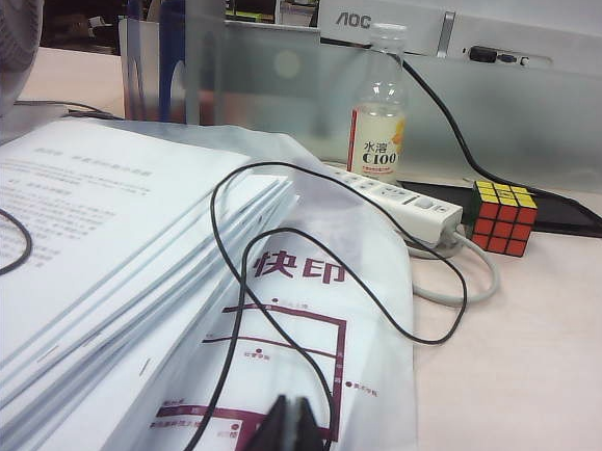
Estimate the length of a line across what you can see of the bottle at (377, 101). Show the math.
Real size ≈ 5.6 cm
Opposite edges: (357, 98), (404, 105)
Apparent size = √((404 − 357)² + (105 − 98)²) = 48 px
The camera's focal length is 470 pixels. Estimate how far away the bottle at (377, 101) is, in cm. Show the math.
Distance from the camera = focal length × real size ÷ apparent size = 470 × 5.6 ÷ 48 = 54.8 cm
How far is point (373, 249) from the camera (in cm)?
41.4
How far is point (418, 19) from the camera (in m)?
0.78
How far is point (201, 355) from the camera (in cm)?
28.5
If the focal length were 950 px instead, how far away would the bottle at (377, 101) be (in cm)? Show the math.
Distance from the camera = focal length × real size ÷ apparent size = 950 × 5.6 ÷ 48 = 110.8 cm
